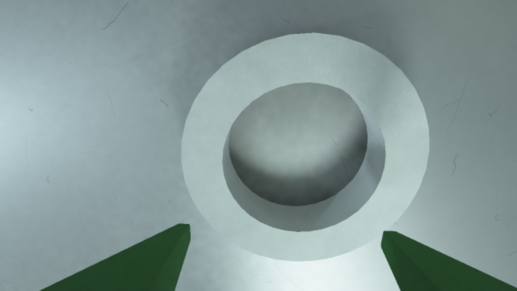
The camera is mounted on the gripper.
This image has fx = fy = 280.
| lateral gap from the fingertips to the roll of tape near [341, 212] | right: 32 millimetres |
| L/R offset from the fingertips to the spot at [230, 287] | left: 31 millimetres |
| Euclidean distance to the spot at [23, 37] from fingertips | 156 millimetres |
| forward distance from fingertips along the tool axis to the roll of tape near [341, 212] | 35 millimetres |
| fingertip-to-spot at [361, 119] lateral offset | right: 42 millimetres |
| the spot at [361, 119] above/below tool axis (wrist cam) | up: 35 millimetres |
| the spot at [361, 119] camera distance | 147 millimetres |
